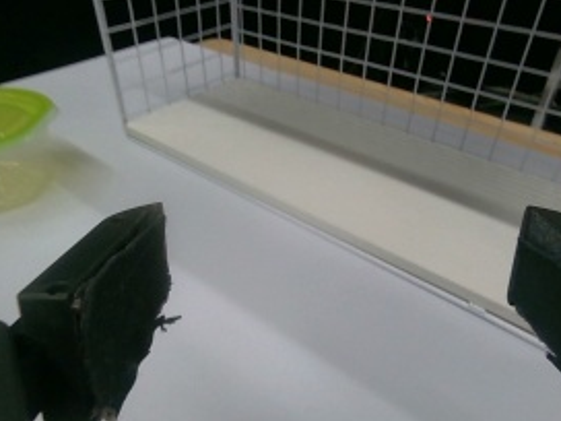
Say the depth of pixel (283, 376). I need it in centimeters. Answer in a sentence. Pixel (283, 376) appears at a camera distance of 23.1 cm.
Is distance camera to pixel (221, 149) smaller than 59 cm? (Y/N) Y.
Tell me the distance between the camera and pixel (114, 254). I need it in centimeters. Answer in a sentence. The z-distance from the camera to pixel (114, 254) is 7.9 cm.
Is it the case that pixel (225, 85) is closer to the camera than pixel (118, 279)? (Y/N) N.
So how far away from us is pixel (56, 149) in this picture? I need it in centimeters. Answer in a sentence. The image puts pixel (56, 149) at a depth of 41.1 cm.
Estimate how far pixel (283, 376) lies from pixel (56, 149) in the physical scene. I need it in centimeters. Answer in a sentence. The direct distance between pixel (56, 149) and pixel (283, 376) works out to 30.7 cm.
